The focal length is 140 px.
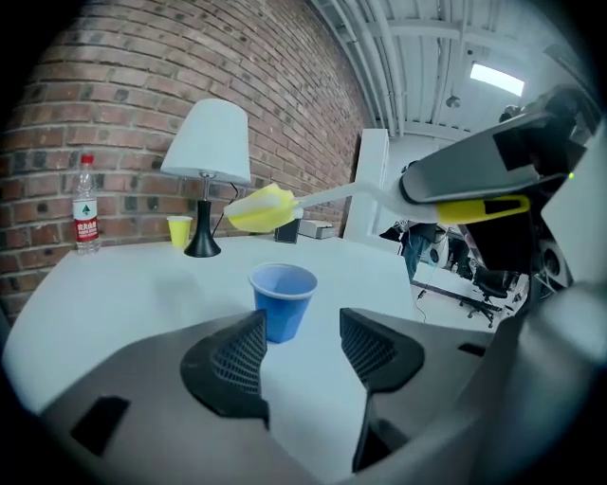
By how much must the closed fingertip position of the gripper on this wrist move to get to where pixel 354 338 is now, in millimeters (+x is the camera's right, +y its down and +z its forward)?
(23, 8, -34)

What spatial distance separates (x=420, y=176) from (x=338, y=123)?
4.137 feet

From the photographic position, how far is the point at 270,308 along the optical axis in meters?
0.120

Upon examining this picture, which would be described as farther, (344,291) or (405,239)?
(405,239)

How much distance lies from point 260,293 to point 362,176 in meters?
1.517

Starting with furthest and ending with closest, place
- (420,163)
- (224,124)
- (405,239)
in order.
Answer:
(405,239) → (224,124) → (420,163)

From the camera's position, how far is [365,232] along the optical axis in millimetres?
1365

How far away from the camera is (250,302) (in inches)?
7.98

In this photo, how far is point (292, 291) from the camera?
0.549ft

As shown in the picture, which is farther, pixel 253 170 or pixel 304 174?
pixel 304 174

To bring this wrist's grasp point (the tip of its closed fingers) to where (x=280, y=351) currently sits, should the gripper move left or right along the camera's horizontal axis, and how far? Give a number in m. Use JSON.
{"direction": "left", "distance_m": 0.035}

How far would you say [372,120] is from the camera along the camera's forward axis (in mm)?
1680

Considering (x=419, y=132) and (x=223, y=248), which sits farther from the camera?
(x=419, y=132)

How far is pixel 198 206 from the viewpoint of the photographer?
11.54 inches

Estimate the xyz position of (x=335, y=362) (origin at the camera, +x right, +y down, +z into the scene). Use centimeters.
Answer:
(3.4, 13.6, 12.8)

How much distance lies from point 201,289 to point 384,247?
144.3 centimetres

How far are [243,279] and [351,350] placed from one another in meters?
0.233

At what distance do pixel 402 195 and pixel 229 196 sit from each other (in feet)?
1.760

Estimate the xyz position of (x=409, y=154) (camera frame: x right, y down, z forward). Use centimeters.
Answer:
(179.2, -146.3, 192.8)

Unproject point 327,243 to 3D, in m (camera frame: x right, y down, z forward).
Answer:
(0.114, 0.020, 0.705)

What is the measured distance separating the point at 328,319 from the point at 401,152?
9.604 feet

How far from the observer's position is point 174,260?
10.03 inches

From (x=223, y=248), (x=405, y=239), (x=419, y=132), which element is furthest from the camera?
(x=419, y=132)

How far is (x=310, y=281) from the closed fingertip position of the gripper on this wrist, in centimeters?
4.1

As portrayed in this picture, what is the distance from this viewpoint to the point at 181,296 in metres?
0.167

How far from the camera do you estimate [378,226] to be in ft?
7.064

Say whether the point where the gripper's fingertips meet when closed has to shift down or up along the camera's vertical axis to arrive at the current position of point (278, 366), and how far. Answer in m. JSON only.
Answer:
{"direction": "down", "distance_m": 0.074}
